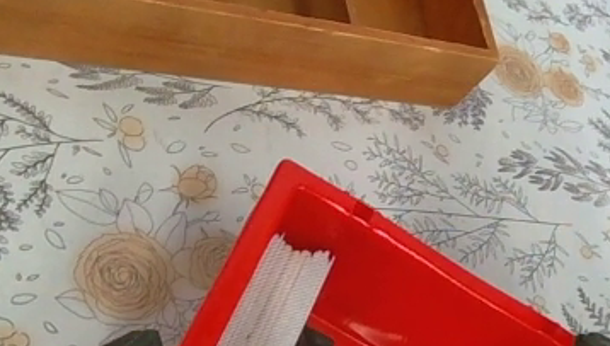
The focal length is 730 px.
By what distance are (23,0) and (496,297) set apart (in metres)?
0.220

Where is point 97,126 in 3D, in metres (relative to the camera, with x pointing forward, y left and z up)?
(0.337, 0.090, 0.019)

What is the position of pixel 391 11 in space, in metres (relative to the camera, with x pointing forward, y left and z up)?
(0.445, -0.052, 0.095)

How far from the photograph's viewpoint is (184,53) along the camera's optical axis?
35.2cm

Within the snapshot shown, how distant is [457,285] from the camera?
275mm

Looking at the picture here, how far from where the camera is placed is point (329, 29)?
1.159ft

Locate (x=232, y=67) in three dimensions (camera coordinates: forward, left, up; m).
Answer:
(0.367, 0.034, 0.050)

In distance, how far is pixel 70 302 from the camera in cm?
29.4

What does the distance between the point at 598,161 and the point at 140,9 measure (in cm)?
30.3

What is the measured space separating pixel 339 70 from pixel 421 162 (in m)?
0.068

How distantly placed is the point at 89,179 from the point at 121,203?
0.017 meters

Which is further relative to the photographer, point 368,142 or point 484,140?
point 484,140

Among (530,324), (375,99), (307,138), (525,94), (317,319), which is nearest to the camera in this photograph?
(530,324)

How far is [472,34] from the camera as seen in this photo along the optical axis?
410 mm

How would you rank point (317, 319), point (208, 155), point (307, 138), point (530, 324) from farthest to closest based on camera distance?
point (307, 138) > point (208, 155) > point (317, 319) > point (530, 324)

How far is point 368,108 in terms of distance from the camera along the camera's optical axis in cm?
40.7

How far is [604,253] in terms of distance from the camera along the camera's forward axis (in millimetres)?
428

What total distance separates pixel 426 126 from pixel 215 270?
0.159 metres

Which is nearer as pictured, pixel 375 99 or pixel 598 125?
pixel 375 99

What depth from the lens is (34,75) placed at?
13.26 inches

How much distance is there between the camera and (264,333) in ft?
0.841

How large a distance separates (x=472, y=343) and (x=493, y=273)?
0.282 feet

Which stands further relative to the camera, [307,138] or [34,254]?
[307,138]
